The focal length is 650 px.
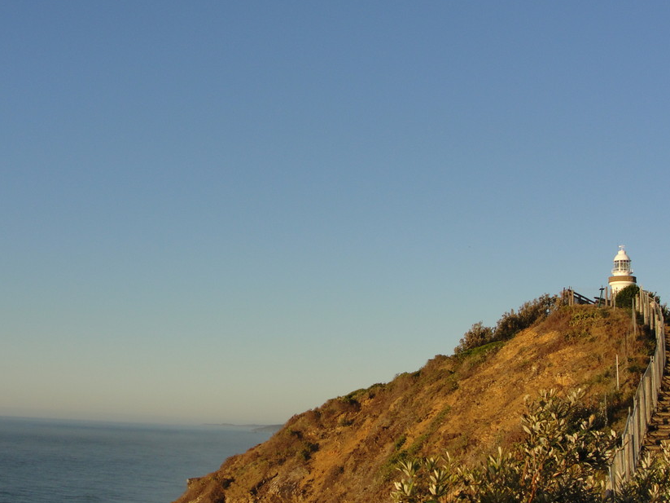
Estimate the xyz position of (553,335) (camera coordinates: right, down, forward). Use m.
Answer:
(10.77, 4.15, 31.81)

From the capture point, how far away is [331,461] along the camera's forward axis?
101 feet

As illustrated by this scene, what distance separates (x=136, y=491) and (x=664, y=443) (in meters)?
78.6

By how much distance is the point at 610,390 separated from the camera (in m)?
21.6

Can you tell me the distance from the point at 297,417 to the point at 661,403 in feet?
70.1

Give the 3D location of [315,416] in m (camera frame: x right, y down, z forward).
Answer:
(-1.10, 9.30, 36.21)

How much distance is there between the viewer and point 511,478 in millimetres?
5728

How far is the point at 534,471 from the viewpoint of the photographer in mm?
5713

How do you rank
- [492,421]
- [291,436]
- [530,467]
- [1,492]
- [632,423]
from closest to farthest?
[530,467] → [632,423] → [492,421] → [291,436] → [1,492]

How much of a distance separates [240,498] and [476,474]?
91.4ft

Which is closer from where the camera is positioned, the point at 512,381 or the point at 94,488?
the point at 512,381

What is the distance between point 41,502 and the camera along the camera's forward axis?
207 feet

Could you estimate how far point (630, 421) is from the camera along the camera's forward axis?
16557 millimetres

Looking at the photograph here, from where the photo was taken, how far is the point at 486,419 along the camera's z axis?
25984mm

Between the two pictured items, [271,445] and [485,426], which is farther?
[271,445]

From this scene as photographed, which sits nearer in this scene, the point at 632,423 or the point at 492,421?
the point at 632,423

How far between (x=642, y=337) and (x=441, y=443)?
33.2ft

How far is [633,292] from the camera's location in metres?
37.0

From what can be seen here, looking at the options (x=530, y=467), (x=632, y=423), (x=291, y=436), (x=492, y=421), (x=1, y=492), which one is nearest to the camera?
(x=530, y=467)

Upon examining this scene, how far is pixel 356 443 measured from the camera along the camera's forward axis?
31.2 m

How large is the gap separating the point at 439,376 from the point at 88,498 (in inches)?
1990

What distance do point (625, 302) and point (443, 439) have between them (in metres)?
16.0

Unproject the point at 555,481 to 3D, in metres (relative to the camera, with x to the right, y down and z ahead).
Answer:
(1.96, 2.04, 5.70)
